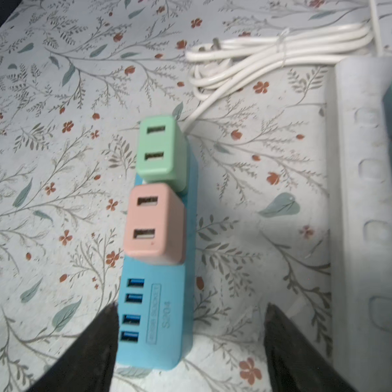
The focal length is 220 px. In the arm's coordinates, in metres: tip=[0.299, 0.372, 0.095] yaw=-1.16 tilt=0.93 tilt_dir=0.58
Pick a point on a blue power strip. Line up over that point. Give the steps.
Blue power strip: pixel (170, 346)
Going straight down, the gripper lands at: (213, 310)
Offset right in the image ≈ -0.025 m
Offset up in the image ≈ -0.019 m
Image right, in the arm's axes = (cos(yaw), sin(yaw)) = (cos(-1.16), sin(-1.16)) = (0.399, -0.917)
Image up, in the arm's axes = (-sin(yaw), cos(yaw)) = (0.917, 0.399)
Move = offset right × image right + offset up × image up = -0.025 × (0.399, -0.917) + (-0.019) × (0.917, 0.399) = (-0.027, 0.015) m
Target = tip + move = (0.299, 0.372) + (-0.027, 0.015) = (0.272, 0.387) m
Length of the move = √((-0.027)² + 0.015²) = 0.031 m
Lined up to begin with (within 0.02 m)? 0.031 ≥ 0.02, so no
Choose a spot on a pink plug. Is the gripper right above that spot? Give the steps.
Pink plug: pixel (154, 224)
Going straight down, the gripper lands at: (213, 310)
Offset right in the image ≈ -0.021 m
Offset up in the image ≈ 0.042 m
Image right, in the arm's axes = (cos(yaw), sin(yaw)) = (cos(-1.16), sin(-1.16)) = (0.399, -0.917)
Image up, in the arm's axes = (-sin(yaw), cos(yaw)) = (0.917, 0.399)
Move = offset right × image right + offset up × image up = -0.021 × (0.399, -0.917) + 0.042 × (0.917, 0.399) = (0.030, 0.036) m
Target = tip + move = (0.299, 0.372) + (0.030, 0.036) = (0.329, 0.408) m
Length of the move = √(0.030² + 0.036²) = 0.047 m
Lined up (within 0.02 m)? 0.047 ≥ 0.02, so no
